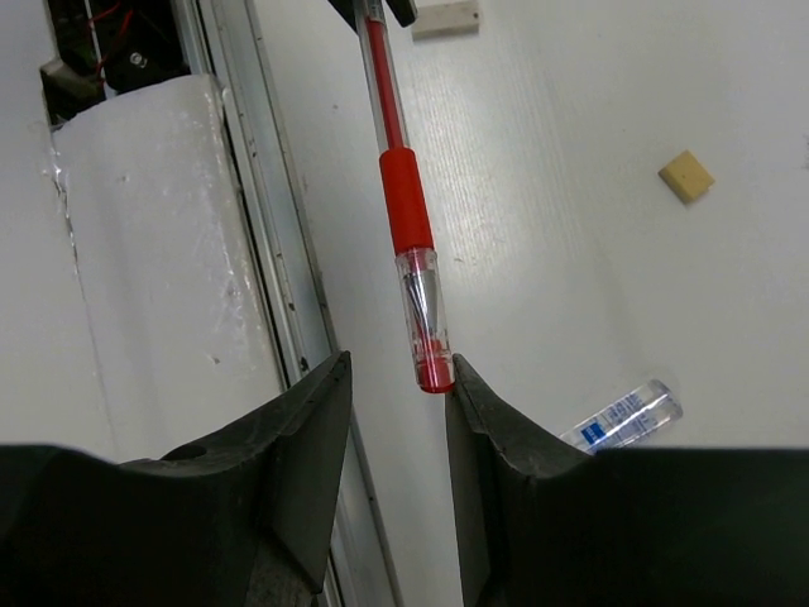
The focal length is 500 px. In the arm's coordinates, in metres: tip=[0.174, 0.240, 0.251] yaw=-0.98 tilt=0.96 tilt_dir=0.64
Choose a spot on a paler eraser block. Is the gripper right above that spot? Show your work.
Paler eraser block: at (684, 173)
Spot straight below the gripper: (434, 350)
Gap right in the picture ≈ 0.186 m
Gap up in the picture ≈ 0.130 m
Picture right, in the arm's axes = (cos(yaw), sin(yaw)) = (cos(-0.98), sin(-0.98)) = (0.557, -0.830)
Picture up, in the arm's axes = (-sin(yaw), cos(yaw)) = (0.830, 0.557)
Move = gap right · picture right + gap up · picture up = 0.186 · (0.557, -0.830) + 0.130 · (0.830, 0.557) = (0.212, -0.082) m
New position = tip + move = (0.174, 0.240) + (0.212, -0.082) = (0.386, 0.158) m
Distance to move = √(0.212² + (-0.082)²) = 0.227 m
Lined up (within 0.02 m)? 0.227 ≥ 0.02, so no
